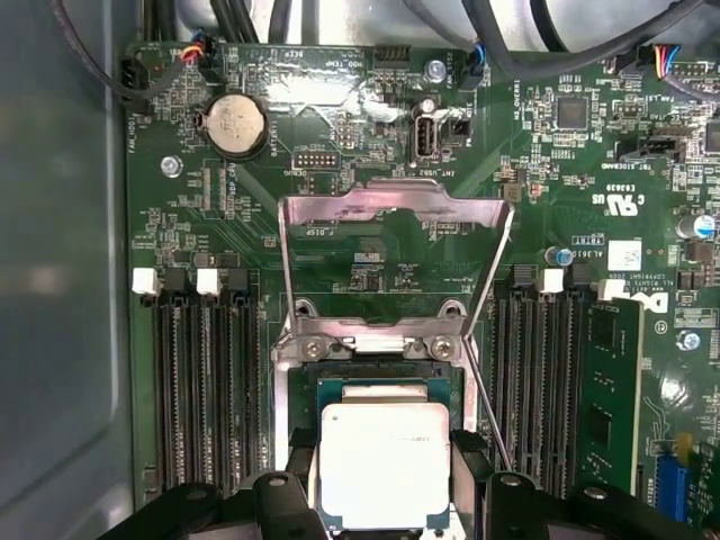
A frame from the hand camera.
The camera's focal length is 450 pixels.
1. What's the camera depth reading for the cpu at column 385, row 461 in meters? Format: JSON
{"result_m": 0.141}
2. Camera distance of the thin lever at column 489, row 417 in meters? Format: JSON
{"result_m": 0.170}
3. depth from camera for the socket at column 302, row 396
I need it in meters. Format: JSON
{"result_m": 0.166}
4. delta depth the spot at pixel column 248, row 158 vs the spot at pixel column 51, row 521 in meters? Format: JSON
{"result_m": 0.038}
5. depth of the spot at pixel column 510, row 413
I need it in meters. Format: JSON
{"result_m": 0.169}
